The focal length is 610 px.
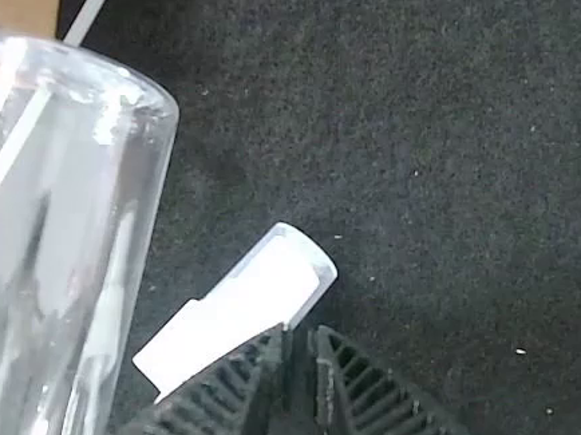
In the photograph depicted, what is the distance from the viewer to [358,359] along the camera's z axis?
0.12m

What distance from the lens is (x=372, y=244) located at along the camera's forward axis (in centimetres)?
15.7

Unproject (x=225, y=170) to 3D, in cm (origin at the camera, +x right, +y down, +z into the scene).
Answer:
(-1.7, -1.2, 16.2)

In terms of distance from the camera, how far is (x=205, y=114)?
0.539 feet

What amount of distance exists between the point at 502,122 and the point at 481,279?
0.04 m

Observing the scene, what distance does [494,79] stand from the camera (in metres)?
0.16

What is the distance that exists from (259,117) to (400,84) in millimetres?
38

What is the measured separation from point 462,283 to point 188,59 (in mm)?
93

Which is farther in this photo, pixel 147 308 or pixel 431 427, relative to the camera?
pixel 147 308

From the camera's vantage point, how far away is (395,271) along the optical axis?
0.16 m

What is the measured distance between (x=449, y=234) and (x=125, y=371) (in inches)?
3.55

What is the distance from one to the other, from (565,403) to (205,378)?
0.306ft

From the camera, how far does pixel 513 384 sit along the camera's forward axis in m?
0.15

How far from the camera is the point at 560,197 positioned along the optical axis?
0.502 feet

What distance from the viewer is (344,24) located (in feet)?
0.54

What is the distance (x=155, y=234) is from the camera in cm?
16.2

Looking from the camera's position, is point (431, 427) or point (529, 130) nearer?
point (431, 427)

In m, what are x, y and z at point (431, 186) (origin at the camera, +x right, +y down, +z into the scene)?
(0.037, -0.008, 0.157)

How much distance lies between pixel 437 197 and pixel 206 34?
7.5 centimetres

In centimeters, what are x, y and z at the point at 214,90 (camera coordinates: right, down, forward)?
(-2.0, -3.4, 16.5)
